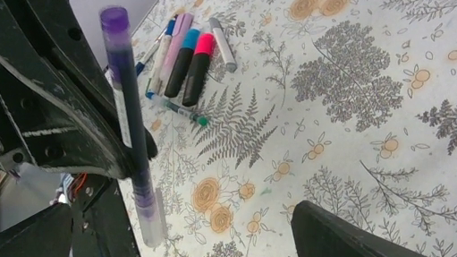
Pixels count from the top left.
Give the distance from the end effector fingertips to the cloth located at [382, 111]. (in millimetres) Return JSON.
Answer:
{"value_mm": 233}
Determine the axial distance between the fingertips and the pink cap located at [205, 44]. (in millimetres) Return JSON.
Answer:
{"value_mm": 374}
How far forward must the end effector still travel before its fingertips draw even with the pen located at [113, 16] (millimetres)? Return JSON.
Answer:
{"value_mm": 34}
Tell me which way, left or right, the TCP should go for the pen located at [113, 16]. Return JSON.
Answer:
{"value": "left"}
Sideways adjustment for the pink cap located at [205, 44] (millimetres)? Return JSON. Positive means right.
Answer:
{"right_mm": 29}
